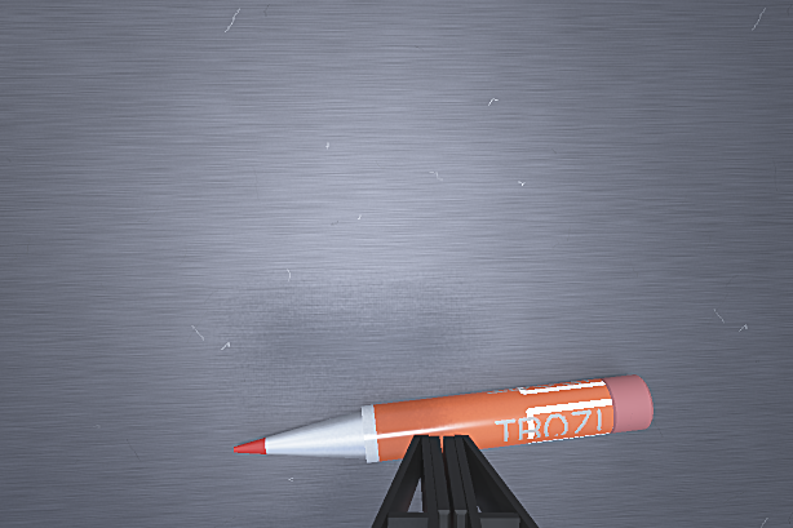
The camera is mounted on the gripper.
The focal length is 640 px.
The lateral offset of the marker from the gripper fingertips is 1.6 centimeters right.
Counting only the direction the gripper points, the marker is ahead of the jaw tips by 7.2 centimeters.
Looking down the gripper's axis, the fingertips are behind the surface at (56, 335) by 8.6 centimeters.
Aligning the TCP with the surface at (779, 182) requires a shift to the right.
The horizontal offset in the image from the tool tip to the surface at (56, 335) is 12.5 centimeters left.
